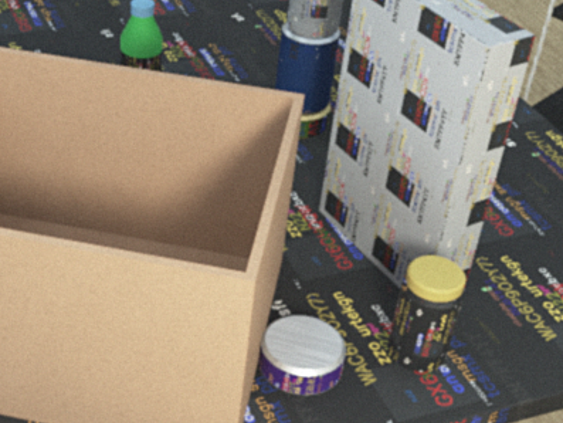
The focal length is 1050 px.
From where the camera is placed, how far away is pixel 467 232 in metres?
1.13

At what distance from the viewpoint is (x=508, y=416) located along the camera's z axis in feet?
3.53

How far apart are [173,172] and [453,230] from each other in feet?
0.99

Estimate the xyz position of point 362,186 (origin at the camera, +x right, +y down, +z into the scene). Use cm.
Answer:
(9.0, -2.8, 120.0)

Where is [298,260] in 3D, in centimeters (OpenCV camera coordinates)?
(1.9, 5.6, 121.2)

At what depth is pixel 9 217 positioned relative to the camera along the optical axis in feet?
3.98

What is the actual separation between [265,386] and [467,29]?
39.4cm

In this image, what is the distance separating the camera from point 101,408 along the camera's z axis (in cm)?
95.2

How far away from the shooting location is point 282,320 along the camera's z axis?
107.7 centimetres

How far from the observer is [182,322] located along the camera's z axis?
87.4cm

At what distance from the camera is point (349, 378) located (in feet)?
3.51

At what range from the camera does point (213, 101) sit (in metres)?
1.09

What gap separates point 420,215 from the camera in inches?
44.27

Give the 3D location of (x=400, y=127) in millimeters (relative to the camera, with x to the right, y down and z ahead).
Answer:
(123, -88, 1114)
